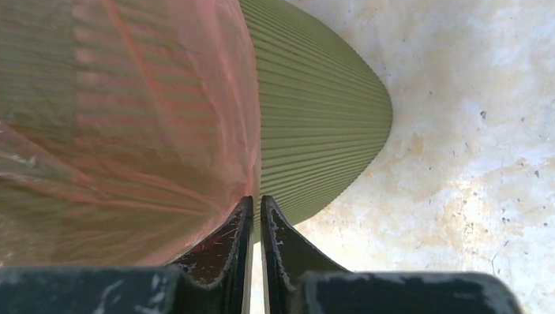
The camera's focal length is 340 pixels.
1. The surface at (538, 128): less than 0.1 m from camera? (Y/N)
N.
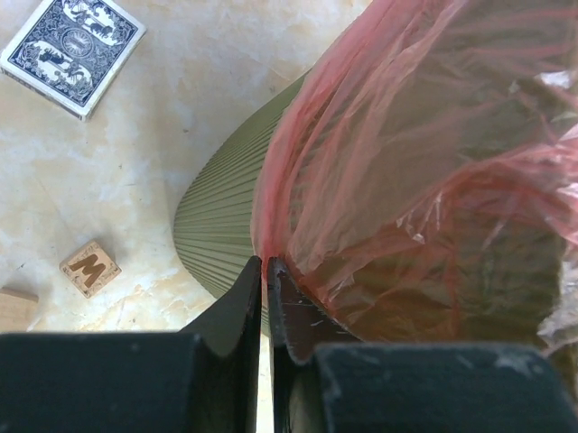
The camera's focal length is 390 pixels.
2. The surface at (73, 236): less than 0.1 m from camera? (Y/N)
N.
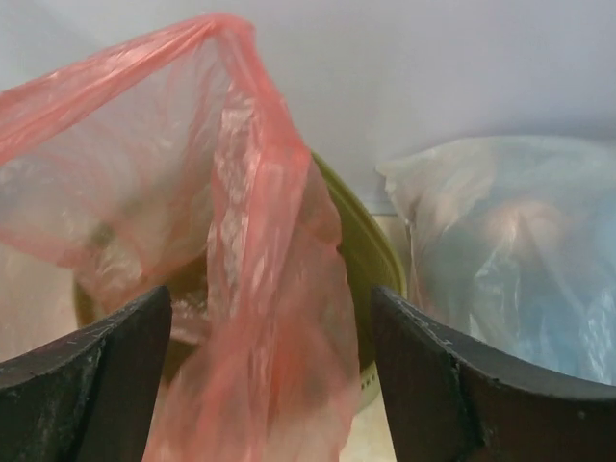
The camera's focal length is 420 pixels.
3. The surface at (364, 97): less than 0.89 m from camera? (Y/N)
Y.
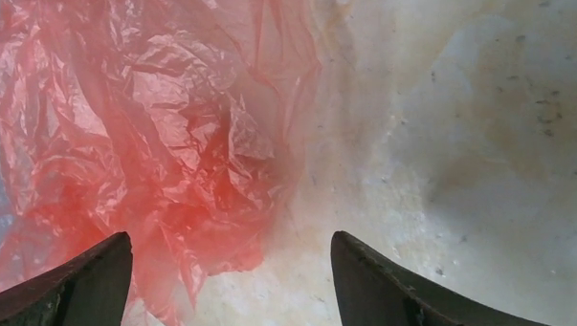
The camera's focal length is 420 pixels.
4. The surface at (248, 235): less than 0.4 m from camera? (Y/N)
Y.
